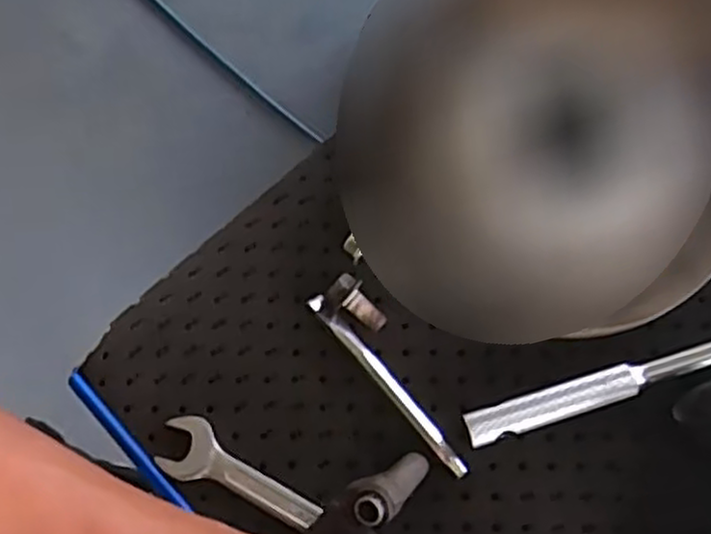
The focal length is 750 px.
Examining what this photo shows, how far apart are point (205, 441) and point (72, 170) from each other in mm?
1722

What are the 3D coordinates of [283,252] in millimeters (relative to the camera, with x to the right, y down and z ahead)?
(-44, -9, 462)

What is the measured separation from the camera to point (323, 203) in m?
0.468

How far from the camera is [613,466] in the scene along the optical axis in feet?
1.364

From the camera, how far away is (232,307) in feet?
1.469

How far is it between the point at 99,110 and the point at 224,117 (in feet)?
1.103

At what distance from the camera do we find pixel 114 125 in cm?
188.5

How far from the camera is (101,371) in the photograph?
43.6 centimetres

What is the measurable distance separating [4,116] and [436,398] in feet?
5.997

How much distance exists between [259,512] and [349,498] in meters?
0.062

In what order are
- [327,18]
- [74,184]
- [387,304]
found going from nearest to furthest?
[387,304], [327,18], [74,184]

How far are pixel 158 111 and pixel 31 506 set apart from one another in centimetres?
164.9

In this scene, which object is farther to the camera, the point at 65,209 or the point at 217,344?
the point at 65,209

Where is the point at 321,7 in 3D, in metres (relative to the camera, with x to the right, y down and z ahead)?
(-0.082, -0.620, 1.797)

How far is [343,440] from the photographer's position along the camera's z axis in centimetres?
42.1

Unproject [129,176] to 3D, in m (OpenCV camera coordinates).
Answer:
(-0.579, -0.231, 1.930)

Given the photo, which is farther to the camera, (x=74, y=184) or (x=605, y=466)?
(x=74, y=184)

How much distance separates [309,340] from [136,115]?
61.82 inches

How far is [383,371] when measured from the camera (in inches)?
17.02

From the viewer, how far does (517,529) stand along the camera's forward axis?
1.324 ft

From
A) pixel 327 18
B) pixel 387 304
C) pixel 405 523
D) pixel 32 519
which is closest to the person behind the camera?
pixel 32 519

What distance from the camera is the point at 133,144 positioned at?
1.903 meters
